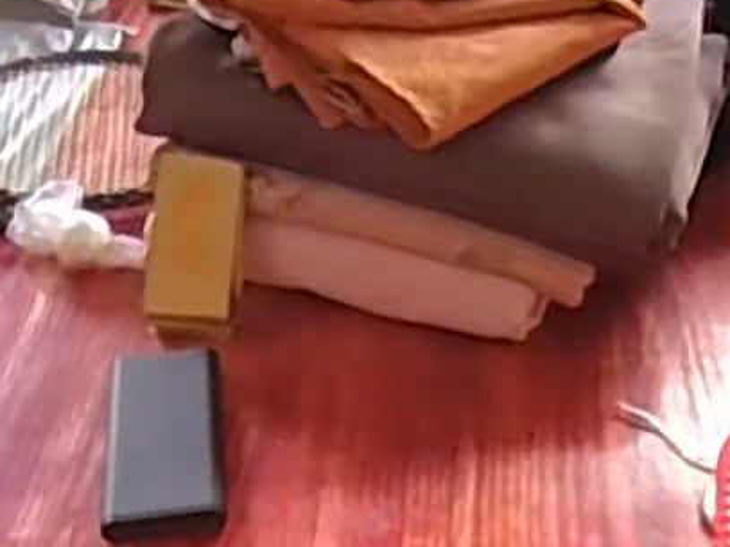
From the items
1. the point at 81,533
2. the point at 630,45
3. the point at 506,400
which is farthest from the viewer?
the point at 630,45

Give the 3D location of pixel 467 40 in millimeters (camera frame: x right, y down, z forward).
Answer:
(60, -137, 786)

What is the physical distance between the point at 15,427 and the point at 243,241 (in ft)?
0.601

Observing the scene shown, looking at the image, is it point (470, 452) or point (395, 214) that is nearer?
point (470, 452)

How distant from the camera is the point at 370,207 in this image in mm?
815

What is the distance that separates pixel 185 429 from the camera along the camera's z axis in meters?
0.739

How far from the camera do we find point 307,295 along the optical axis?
2.818ft

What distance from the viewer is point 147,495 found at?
0.688 meters

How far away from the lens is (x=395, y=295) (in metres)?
0.821

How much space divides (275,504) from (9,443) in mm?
166

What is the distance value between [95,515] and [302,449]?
0.385ft

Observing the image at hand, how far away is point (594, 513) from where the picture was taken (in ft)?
2.230

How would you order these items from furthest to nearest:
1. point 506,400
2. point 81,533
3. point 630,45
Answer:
point 630,45
point 506,400
point 81,533

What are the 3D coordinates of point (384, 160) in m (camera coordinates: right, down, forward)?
(0.012, -0.067, 0.796)

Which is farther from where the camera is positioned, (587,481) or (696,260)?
(696,260)

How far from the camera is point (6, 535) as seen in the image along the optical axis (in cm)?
68.7

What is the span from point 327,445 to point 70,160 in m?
0.401

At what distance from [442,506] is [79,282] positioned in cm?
33.3

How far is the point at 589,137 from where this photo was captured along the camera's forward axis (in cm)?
77.2

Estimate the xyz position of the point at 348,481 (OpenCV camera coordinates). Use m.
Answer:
(-0.009, 0.111, 0.710)

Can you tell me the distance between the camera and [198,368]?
0.793m

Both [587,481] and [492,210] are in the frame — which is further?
[492,210]

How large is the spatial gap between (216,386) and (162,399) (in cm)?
3.5
